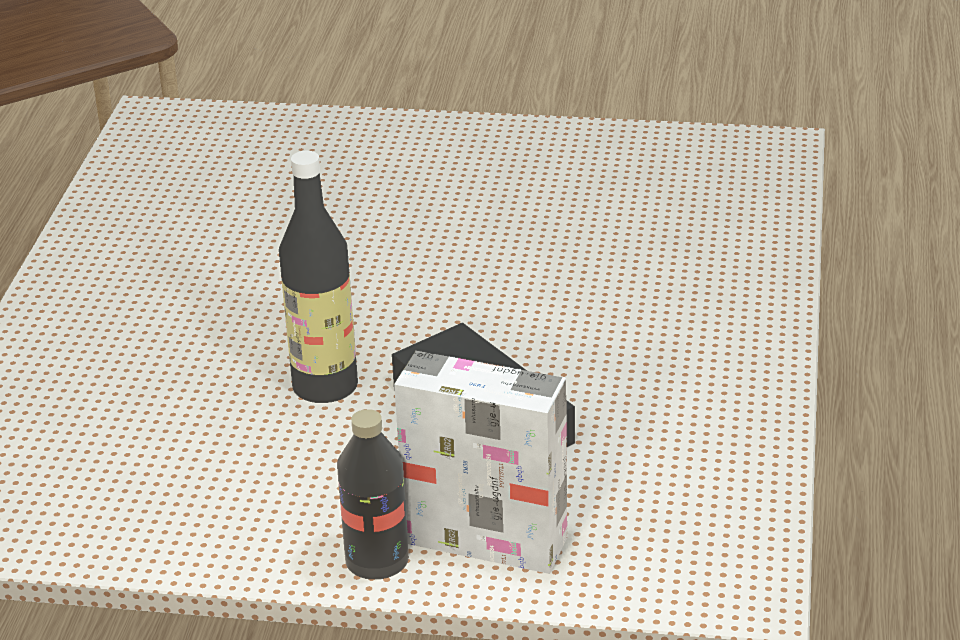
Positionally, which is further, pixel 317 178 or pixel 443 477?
pixel 317 178

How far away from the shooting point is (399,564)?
215.0 cm

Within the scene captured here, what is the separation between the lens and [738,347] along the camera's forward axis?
2462mm

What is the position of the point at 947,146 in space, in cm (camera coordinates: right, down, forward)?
(91.5, -34.0, 411.7)

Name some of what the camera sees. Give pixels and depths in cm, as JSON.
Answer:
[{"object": "bottle", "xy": [317, 293], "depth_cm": 231.1}]

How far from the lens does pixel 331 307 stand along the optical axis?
2.327 meters

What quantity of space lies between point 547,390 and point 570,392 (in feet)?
1.132

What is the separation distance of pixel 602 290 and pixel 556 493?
505 mm

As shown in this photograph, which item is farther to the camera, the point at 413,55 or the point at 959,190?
the point at 413,55

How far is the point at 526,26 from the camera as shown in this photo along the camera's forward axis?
4594 mm

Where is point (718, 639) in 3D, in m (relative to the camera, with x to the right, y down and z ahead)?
(0.234, 0.314, 2.065)

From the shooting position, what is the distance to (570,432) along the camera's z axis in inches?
90.83

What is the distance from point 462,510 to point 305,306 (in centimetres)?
32.9

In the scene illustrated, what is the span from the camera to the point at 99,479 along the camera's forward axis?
7.529 feet

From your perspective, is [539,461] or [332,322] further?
[332,322]

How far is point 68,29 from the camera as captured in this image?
3626 millimetres

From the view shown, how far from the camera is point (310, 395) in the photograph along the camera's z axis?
2.394 metres

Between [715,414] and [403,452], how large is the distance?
41.6 cm
